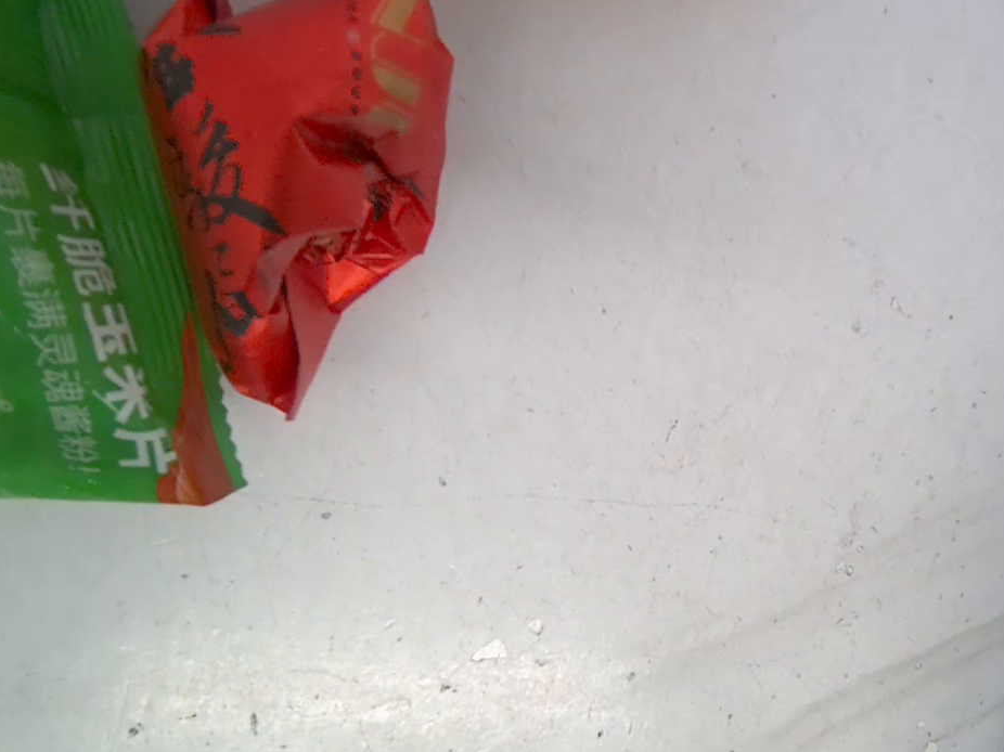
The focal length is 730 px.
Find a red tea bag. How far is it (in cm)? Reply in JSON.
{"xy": [298, 95], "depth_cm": 11.1}
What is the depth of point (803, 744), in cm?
26.7
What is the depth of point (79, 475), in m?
0.12
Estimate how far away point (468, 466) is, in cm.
18.2
